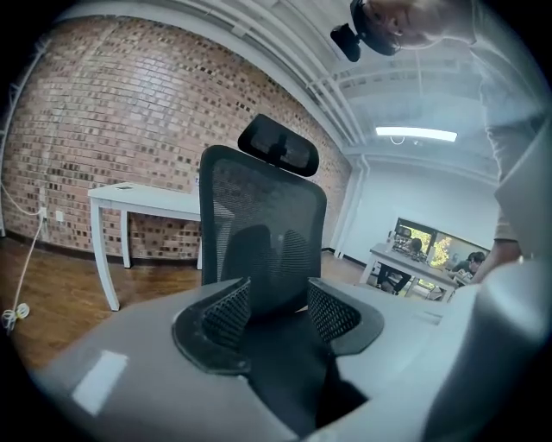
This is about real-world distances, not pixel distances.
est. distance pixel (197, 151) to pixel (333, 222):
2.96 meters
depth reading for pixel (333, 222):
2.98 meters
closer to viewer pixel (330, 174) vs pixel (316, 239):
pixel (316, 239)
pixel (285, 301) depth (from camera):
0.41 meters
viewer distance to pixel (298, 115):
1.52 meters
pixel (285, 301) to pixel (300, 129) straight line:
1.96 meters
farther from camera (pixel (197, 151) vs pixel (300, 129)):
pixel (300, 129)
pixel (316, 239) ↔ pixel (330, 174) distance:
2.29 meters
